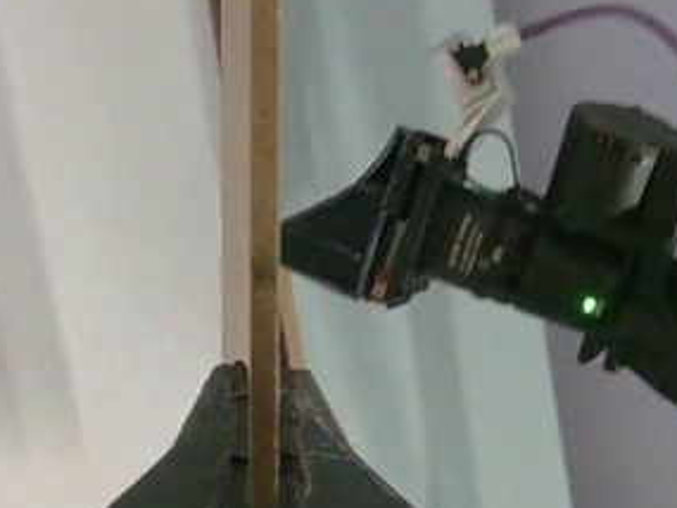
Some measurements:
(1) Guess how far the spot at pixel (580, 62) is from the lens. [inches] Roughly is fine. Reply in plain English.
Solution: 40in from the camera.
(2) At what distance from the camera does the spot at pixel (72, 456) appear? [inches] Roughly is fine. Reply in plain English.
Solution: It's 19in away.
(3) Depth ordering question: the spot at pixel (181, 174) in front of the spot at pixel (592, 169) relative to the camera?
Solution: No
